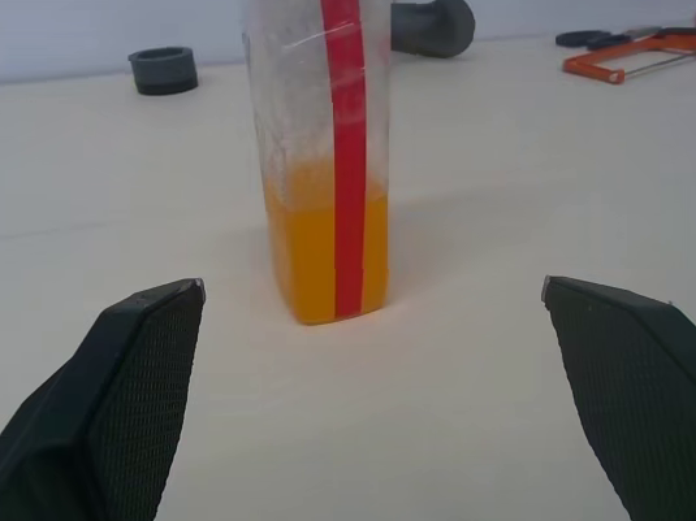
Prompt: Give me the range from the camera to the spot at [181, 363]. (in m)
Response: 0.090 m.

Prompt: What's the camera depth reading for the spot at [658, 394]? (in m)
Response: 0.071 m.

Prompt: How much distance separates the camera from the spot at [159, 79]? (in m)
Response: 0.501 m.

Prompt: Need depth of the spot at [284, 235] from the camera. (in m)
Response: 0.196 m.

